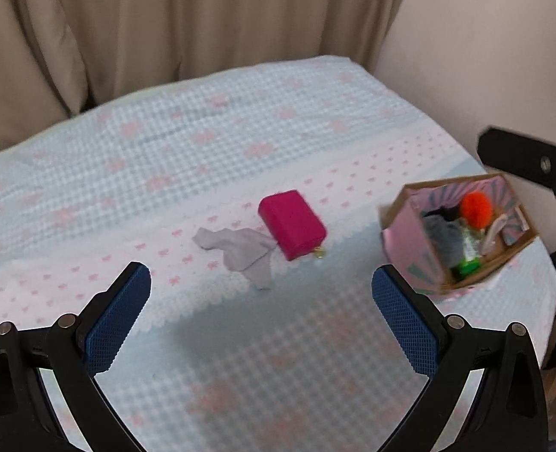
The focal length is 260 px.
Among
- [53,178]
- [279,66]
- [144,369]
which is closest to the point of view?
[144,369]

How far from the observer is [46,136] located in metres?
0.434

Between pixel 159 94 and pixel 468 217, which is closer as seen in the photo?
pixel 468 217

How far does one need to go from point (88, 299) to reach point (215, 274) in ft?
0.682

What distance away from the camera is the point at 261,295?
368mm

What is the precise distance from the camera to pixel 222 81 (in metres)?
0.569

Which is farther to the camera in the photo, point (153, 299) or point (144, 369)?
point (153, 299)

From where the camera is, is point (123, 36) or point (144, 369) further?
point (123, 36)

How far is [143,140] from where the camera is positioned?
480 millimetres

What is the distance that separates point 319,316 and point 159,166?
388 mm

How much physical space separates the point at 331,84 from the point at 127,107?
544mm

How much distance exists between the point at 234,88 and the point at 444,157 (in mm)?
580

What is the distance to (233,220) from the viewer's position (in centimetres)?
42.7

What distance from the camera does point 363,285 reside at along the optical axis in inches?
15.53

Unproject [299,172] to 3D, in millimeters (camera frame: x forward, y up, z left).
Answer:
(498, 102, -41)

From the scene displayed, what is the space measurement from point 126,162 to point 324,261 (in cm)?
41.6

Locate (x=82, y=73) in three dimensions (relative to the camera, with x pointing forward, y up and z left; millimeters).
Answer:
(413, 341, 459)

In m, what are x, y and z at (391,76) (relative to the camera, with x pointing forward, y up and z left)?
(0.880, 0.593, -0.475)

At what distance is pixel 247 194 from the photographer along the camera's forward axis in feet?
1.507

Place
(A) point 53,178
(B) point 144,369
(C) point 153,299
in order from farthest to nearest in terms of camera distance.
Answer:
(A) point 53,178
(C) point 153,299
(B) point 144,369

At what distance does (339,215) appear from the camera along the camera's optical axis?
1.501ft

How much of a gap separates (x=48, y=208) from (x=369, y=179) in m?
0.656

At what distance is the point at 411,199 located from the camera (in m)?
0.364
